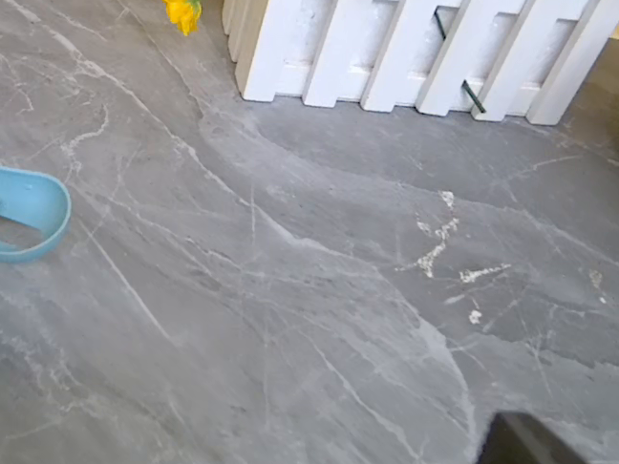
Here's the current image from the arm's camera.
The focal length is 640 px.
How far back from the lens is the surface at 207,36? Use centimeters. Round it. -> Its depth is about 39 cm.
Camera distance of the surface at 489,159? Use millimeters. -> Looks like 387 mm.
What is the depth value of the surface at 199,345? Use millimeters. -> 251 mm, roughly.
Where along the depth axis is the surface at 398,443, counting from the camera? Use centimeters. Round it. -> Close to 25 cm.
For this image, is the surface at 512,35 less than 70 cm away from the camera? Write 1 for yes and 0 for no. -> 1
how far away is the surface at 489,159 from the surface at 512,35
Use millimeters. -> roughly 66 mm
